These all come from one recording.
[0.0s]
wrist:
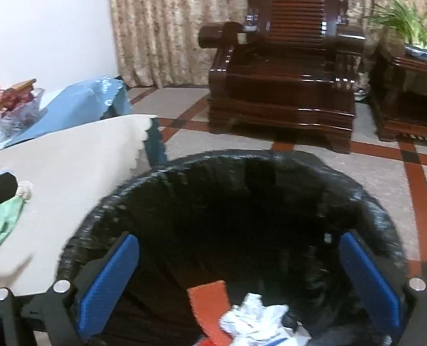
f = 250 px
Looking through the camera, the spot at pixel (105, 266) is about 85 mm away.
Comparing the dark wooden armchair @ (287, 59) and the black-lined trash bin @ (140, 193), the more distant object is the dark wooden armchair.
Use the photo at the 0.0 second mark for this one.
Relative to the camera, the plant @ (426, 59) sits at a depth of 845 mm.
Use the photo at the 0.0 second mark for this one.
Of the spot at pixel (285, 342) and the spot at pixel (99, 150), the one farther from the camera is the spot at pixel (99, 150).
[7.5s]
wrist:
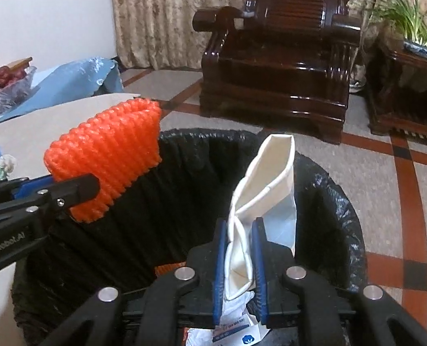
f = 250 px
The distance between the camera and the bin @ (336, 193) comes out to 223 mm.
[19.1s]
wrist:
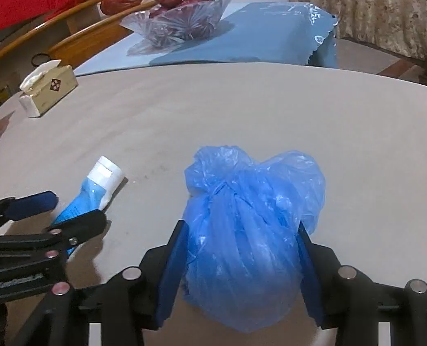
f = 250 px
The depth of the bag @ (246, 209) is 105 mm.
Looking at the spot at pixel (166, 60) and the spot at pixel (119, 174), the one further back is the spot at pixel (166, 60).
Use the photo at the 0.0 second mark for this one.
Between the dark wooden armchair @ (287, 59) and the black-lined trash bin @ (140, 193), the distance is 1440 mm.
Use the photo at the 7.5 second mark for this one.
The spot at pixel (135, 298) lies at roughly 75 mm from the camera.
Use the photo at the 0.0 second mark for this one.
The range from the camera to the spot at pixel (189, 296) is 390 mm.
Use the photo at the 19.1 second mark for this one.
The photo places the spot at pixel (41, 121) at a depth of 395 mm.
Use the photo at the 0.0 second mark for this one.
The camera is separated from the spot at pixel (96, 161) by 433 mm.
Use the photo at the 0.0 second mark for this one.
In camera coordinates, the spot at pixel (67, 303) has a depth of 63 mm.
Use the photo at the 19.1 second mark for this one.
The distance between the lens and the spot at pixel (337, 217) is 145 mm.
